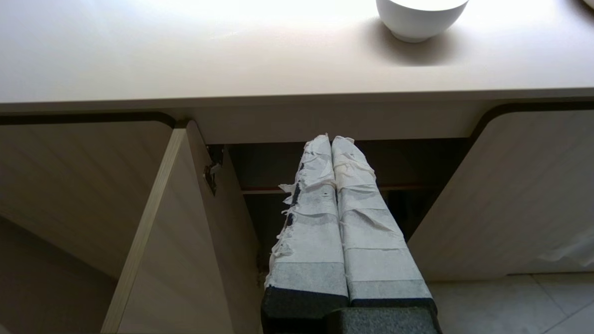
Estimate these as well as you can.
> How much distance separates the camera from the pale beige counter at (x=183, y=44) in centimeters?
44.6
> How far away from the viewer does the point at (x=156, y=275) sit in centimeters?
34.2
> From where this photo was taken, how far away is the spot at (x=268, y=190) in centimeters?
79.8
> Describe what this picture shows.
A gripper with two fingers wrapped in ragged white tape points toward an open cabinet beneath a pale countertop with a white bowl on it.
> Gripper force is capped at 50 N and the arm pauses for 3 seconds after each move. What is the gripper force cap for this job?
The gripper force is capped at 50 N.
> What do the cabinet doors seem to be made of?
Wood or wood-look board
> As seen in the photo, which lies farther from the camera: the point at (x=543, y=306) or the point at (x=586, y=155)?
point at (x=543, y=306)
